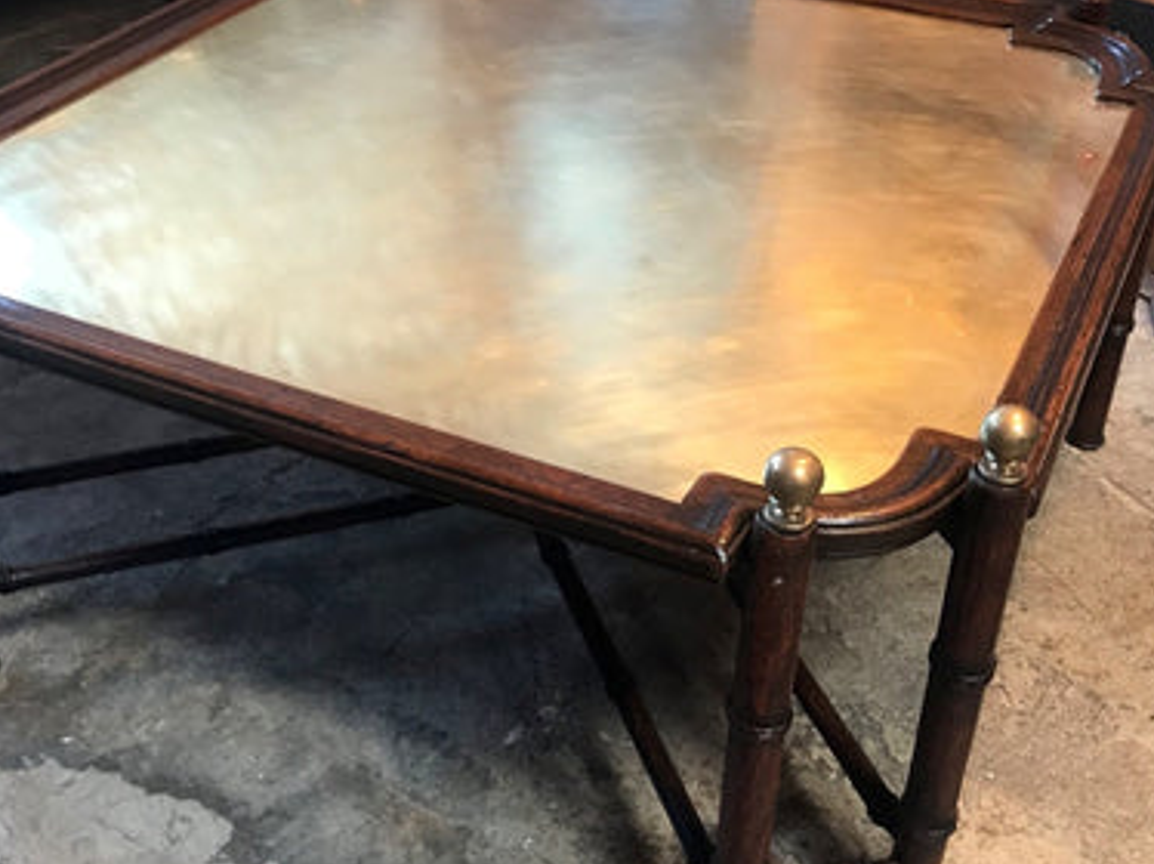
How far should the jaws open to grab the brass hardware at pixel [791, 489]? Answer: 0.04 m or so.
